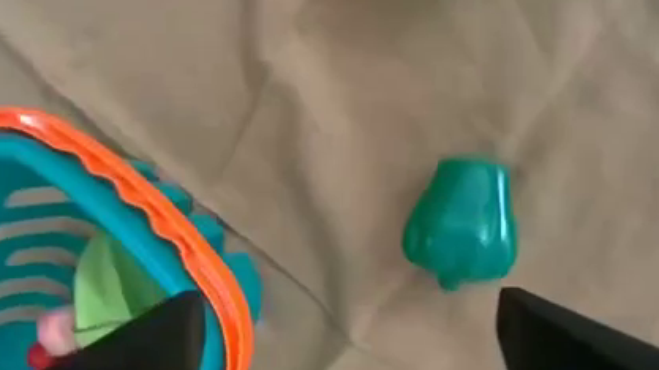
Straight-line range from the fingertips to the pepper at (460, 222): 0.11 m.
